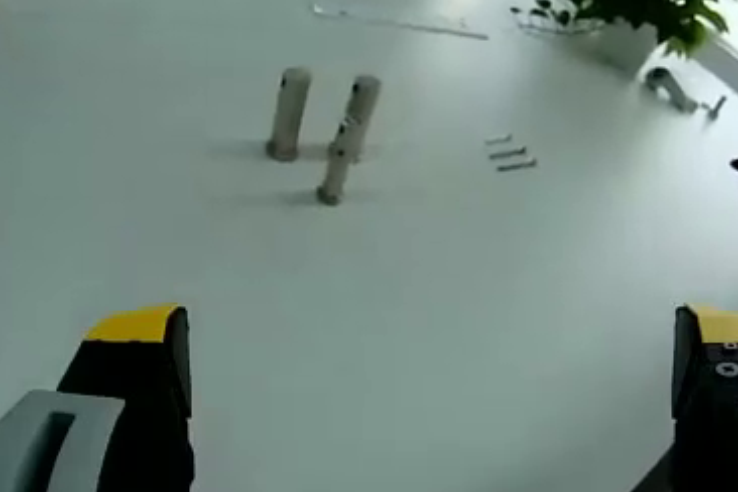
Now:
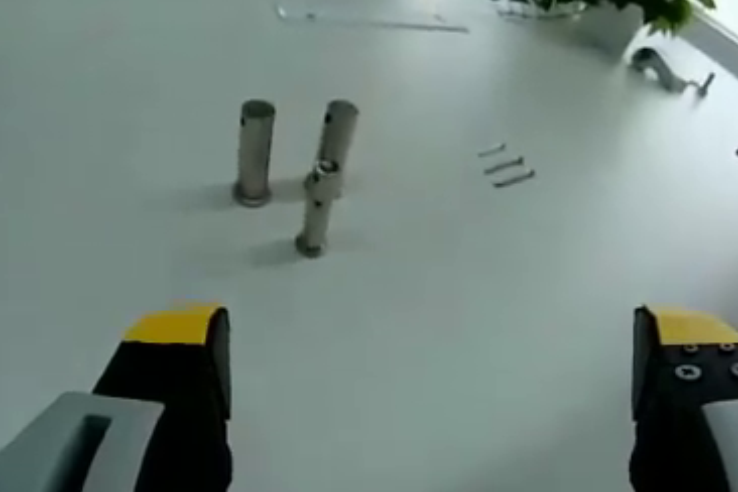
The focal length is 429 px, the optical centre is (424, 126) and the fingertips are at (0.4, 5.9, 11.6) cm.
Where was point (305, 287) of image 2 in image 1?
[323, 233]
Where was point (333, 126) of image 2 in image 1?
[359, 95]
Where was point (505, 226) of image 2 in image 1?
[506, 207]
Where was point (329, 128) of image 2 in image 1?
[355, 96]
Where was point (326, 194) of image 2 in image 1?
[346, 147]
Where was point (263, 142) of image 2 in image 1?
[296, 106]
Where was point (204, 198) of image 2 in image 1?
[237, 151]
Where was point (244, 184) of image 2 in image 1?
[277, 142]
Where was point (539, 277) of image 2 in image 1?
[533, 250]
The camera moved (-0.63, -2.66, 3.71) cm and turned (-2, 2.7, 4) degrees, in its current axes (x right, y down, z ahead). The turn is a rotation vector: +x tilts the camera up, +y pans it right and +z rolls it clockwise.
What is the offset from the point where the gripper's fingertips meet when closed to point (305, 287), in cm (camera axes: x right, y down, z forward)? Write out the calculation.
Same point in image 1: (323, 233)
Lens distortion: too large to triangulate
Depth: about 21.5 cm
Right of the camera: about -6.5 cm
Down from the camera: about 8.8 cm
Offset = (right, down, depth) - fingertips = (-6.5, 8.8, 21.5) - (0.4, 5.9, 11.6) = (-6.9, 2.9, 9.9) cm
Would closing now pinch that exact spot? no
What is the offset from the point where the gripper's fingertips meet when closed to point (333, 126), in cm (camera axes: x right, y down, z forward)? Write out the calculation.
Same point in image 1: (359, 95)
Lens distortion: small
Corrected for the turn = (359, 95) rotated by (2, -2.7, -4) degrees = (335, 85)
Disparity in y = 85 - 126 = -41 px
Pixels from centre = 85 - 126 = -41 px
Depth = (focal length * move down - pixels from centre * move ahead) / disparity = (429 * (-2.66) - (-41) * 3.71) / (-41) = (-1141.14 - (-152.11)) / (-41) = -989.03 / (-41) = 24.1 cm
Right of the camera = (x - centre x) * depth / focal length = (333 - 424) * 24.1 / 429 = -5.1 cm
Down from the camera = (y - centre y) * depth / focal length = (126 - 126) * 24.1 / 429 = 0.0 cm
Offset = (right, down, depth) - fingertips = (-5.1, 0.0, 24.1) - (0.4, 5.9, 11.6) = (-5.5, -5.9, 12.5) cm
Would closing now pinch that exact spot? no
